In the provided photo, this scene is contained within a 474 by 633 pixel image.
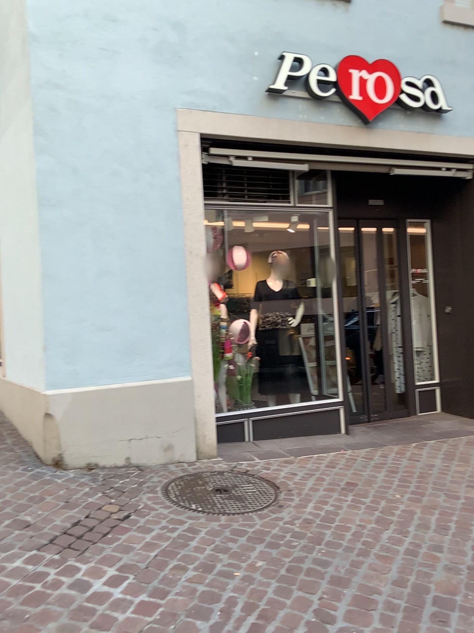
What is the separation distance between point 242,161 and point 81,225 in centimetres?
148

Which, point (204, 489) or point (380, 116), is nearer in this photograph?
point (204, 489)

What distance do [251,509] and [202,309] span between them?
1.57m

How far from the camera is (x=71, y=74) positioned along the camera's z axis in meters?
3.68

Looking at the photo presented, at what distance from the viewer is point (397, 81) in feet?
15.2

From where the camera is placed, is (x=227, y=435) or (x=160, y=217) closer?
(x=160, y=217)

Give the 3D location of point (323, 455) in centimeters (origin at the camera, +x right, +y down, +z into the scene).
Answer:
(67, 110, 411)

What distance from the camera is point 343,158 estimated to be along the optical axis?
15.2 ft

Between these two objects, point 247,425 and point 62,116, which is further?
point 247,425

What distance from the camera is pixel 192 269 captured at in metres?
3.97

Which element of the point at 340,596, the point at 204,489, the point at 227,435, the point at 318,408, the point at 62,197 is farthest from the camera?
the point at 318,408

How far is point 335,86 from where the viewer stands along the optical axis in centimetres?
441

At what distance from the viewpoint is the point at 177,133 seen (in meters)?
3.95

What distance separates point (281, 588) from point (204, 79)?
3.52 metres

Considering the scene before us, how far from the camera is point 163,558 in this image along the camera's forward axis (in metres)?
2.44

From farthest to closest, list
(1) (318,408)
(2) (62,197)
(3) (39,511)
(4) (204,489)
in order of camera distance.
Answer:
(1) (318,408) → (2) (62,197) → (4) (204,489) → (3) (39,511)

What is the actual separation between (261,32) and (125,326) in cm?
260

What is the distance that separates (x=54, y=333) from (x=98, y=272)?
0.53 meters

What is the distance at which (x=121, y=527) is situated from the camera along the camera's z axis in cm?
275

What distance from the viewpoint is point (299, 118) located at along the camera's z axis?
172 inches

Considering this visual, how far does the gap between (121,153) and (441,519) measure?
10.4 ft

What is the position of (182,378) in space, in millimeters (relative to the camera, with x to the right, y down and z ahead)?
(-414, 476, 3941)

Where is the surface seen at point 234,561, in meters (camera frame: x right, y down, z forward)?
(-0.02, 1.15, 2.45)
